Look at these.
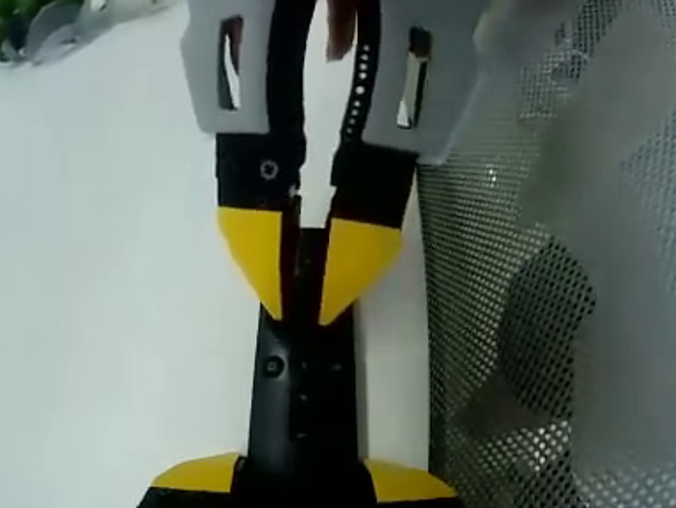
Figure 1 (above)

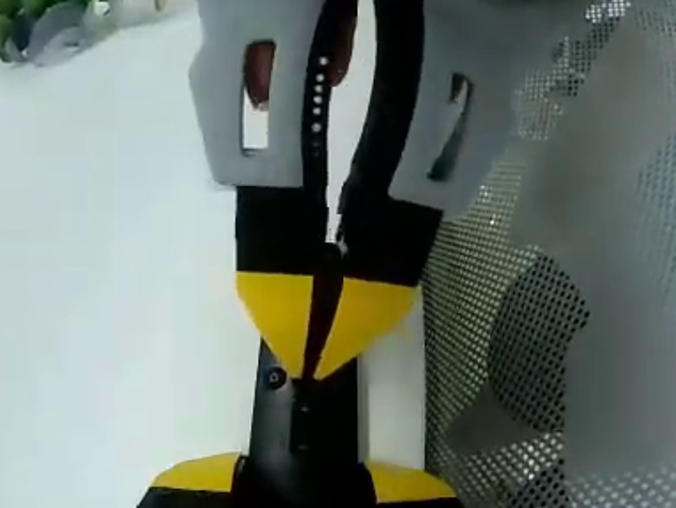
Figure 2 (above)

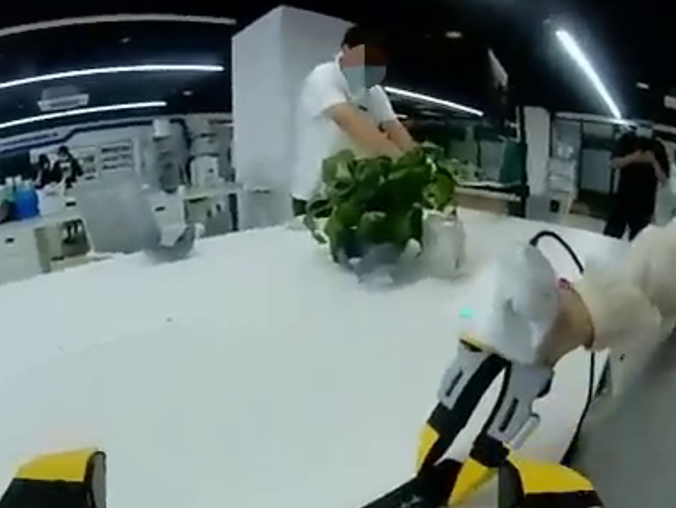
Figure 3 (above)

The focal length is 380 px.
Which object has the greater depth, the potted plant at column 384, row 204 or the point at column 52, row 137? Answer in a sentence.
For the potted plant at column 384, row 204 versus the point at column 52, row 137, the deeper object is the point at column 52, row 137.
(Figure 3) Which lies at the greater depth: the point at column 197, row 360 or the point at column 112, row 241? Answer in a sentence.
For the point at column 197, row 360 versus the point at column 112, row 241, the deeper object is the point at column 112, row 241.
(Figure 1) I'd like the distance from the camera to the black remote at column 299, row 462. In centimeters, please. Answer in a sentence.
The distance from the camera to the black remote at column 299, row 462 comes out to 11.2 cm.
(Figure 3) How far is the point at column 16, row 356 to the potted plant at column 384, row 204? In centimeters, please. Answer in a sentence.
The actual distance between the point at column 16, row 356 and the potted plant at column 384, row 204 is close to 77.9 cm.
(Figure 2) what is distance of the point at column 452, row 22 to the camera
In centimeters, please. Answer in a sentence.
The point at column 452, row 22 is at a depth of 6.9 cm.
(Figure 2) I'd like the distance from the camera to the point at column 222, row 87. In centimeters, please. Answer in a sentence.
The point at column 222, row 87 lies at roughly 7.4 cm from the camera.
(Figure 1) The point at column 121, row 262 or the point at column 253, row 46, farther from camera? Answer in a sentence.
Of the point at column 121, row 262 and the point at column 253, row 46, the camera is farther from the point at column 121, row 262.
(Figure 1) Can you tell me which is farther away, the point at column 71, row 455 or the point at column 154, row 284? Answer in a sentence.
Of the pair the point at column 71, row 455 and the point at column 154, row 284, the one farther out is the point at column 154, row 284.
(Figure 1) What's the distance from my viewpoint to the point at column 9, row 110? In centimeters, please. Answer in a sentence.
The z-distance from the camera to the point at column 9, row 110 is 27.1 cm.
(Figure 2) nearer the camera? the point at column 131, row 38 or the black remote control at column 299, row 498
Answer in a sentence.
Between the point at column 131, row 38 and the black remote control at column 299, row 498, the one closer to the camera is the black remote control at column 299, row 498.
